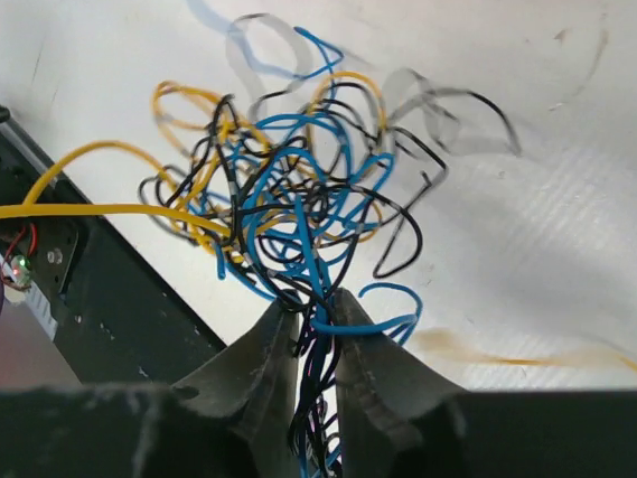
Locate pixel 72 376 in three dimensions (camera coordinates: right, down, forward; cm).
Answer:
(-21.5, 12.0, 41.9)

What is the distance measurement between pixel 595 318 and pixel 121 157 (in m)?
0.325

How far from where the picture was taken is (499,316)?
217mm

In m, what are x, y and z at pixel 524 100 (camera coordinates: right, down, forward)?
(0.089, -0.060, 0.206)

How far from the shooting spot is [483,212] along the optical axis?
0.218 metres

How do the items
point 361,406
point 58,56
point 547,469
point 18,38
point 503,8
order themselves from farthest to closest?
point 18,38
point 58,56
point 503,8
point 361,406
point 547,469

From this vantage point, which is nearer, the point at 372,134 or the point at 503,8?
the point at 503,8

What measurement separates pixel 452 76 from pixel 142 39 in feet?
0.765

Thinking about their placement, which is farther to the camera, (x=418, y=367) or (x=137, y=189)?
(x=137, y=189)

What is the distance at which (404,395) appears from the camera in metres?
0.071

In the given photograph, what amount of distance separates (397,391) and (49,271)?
0.425 meters

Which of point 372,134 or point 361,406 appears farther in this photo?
point 372,134

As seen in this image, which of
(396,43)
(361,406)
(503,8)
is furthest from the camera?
(396,43)

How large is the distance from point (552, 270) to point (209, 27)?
0.807 ft

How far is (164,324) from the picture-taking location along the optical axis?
348mm

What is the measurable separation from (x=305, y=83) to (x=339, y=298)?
0.170 metres

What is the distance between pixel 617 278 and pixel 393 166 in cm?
10.9

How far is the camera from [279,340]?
0.327 ft

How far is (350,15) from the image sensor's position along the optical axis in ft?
0.820

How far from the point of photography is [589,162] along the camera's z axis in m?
0.194

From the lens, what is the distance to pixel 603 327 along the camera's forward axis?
19.4 centimetres

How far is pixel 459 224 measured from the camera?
0.225 meters

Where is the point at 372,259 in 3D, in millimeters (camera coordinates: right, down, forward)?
(28, 10, 250)
